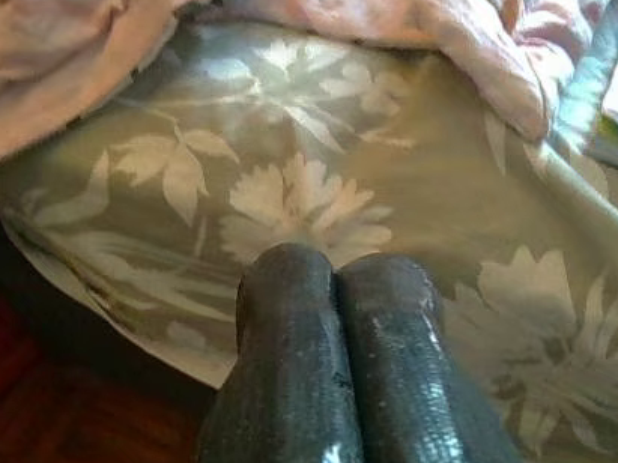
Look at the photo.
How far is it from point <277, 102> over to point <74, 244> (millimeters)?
194 mm.
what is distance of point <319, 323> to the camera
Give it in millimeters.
73 mm.
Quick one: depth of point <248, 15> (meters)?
0.425 m.
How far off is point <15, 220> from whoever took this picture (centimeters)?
48.5 cm.
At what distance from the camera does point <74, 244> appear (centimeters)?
45.0 cm.
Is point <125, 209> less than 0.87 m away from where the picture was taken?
Yes.
